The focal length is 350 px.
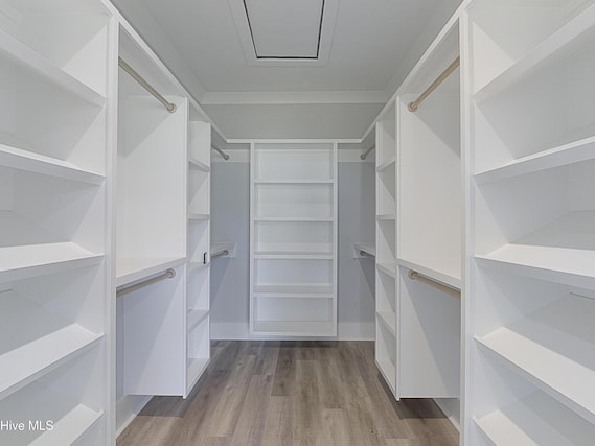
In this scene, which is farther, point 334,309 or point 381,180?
point 334,309

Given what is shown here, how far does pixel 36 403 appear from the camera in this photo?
1028 millimetres

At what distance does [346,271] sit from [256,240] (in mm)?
877

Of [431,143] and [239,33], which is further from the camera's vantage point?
[239,33]

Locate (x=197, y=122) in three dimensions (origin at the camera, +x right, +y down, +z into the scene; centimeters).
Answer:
(-66, -66, 228)

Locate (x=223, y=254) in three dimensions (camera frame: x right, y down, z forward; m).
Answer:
(-0.66, 0.28, 3.09)

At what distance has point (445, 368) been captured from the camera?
188cm

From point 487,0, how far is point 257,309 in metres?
2.71

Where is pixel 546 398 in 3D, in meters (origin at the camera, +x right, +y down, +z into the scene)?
(0.74, 0.52, 1.05)

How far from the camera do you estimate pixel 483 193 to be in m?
1.11

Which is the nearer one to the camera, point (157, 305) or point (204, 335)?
point (157, 305)

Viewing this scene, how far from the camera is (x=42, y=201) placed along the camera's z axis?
3.55 feet

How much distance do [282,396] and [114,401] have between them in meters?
1.25

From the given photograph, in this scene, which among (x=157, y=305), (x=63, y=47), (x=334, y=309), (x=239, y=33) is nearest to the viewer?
(x=63, y=47)

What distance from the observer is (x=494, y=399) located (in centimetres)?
109

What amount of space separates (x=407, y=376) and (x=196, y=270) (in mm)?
1376

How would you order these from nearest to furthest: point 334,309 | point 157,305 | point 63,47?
point 63,47
point 157,305
point 334,309

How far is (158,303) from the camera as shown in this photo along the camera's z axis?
188 cm

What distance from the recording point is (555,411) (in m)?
1.00

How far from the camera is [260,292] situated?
2.89 meters

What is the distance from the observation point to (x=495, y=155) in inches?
43.5

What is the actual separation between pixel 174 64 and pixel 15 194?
1.75 meters

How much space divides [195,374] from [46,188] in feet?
4.62
